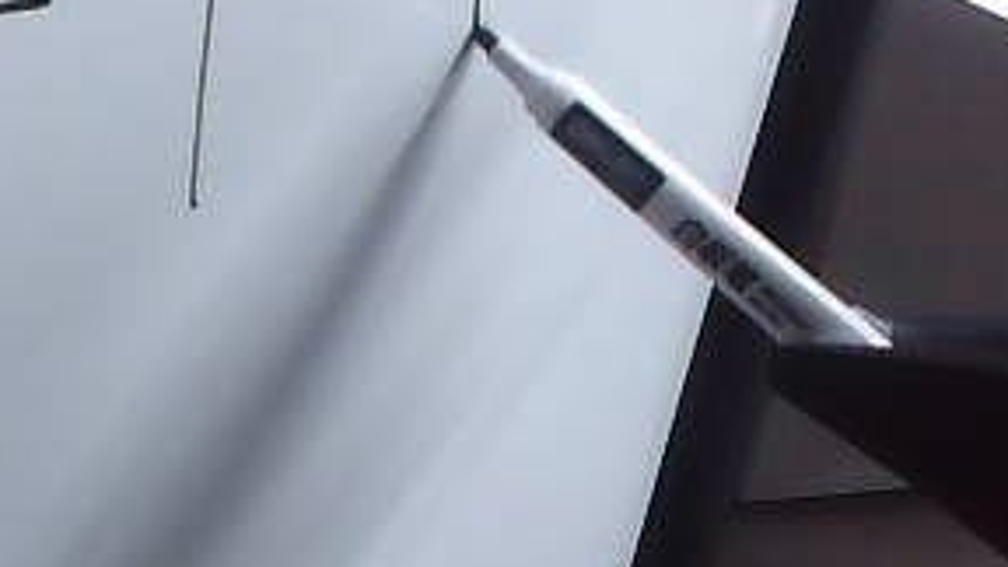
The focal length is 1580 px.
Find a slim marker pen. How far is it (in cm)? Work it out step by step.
Location: (670, 204)
Endpoints: (488, 59), (853, 349)
Apparent span = √((853 − 488)² + (349 − 59)²) = 466 px
True span ≈ 11.0 cm
Distance from the camera = focal length × true span / apparent span = 1580 × 11.0 / 466 = 37.3 cm
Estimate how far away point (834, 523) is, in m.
1.70
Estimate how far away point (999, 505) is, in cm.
32.5
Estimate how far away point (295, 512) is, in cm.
43.2
